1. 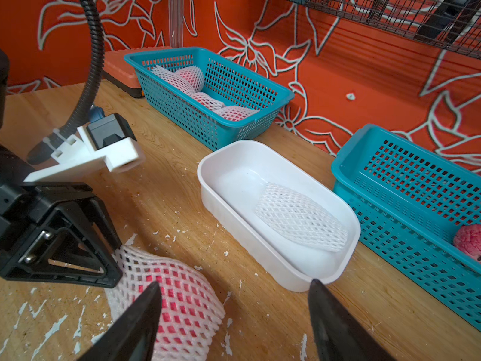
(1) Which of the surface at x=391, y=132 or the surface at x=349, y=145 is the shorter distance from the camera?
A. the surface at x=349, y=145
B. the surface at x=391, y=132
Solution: A
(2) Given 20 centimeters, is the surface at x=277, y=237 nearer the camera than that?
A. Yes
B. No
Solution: B
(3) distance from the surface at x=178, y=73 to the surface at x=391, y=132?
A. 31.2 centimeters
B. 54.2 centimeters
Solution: B
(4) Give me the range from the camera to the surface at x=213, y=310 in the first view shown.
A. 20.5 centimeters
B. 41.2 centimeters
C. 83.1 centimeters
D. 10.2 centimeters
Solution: A
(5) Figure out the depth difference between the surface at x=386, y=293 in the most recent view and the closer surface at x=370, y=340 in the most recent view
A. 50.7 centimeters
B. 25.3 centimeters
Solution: B
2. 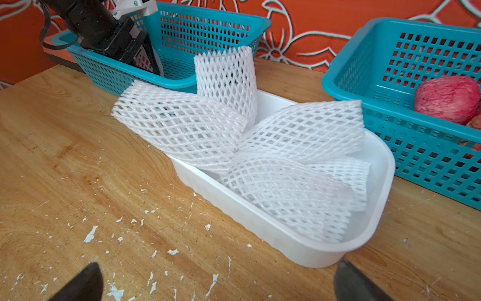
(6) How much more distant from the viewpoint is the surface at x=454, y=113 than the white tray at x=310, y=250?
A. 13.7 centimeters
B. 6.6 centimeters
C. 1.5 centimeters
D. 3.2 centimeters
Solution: A
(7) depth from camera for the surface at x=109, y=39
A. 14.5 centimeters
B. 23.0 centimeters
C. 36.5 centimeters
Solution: C
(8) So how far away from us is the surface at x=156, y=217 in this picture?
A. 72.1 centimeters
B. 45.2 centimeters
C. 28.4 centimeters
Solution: C
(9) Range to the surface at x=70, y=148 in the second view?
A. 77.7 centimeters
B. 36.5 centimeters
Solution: B
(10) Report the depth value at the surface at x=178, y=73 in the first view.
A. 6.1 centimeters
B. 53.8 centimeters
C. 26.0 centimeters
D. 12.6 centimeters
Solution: B
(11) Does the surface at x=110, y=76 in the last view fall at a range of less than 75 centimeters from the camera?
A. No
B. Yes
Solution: B
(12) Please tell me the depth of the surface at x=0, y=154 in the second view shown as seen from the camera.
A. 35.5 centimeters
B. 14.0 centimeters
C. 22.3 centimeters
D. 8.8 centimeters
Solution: A
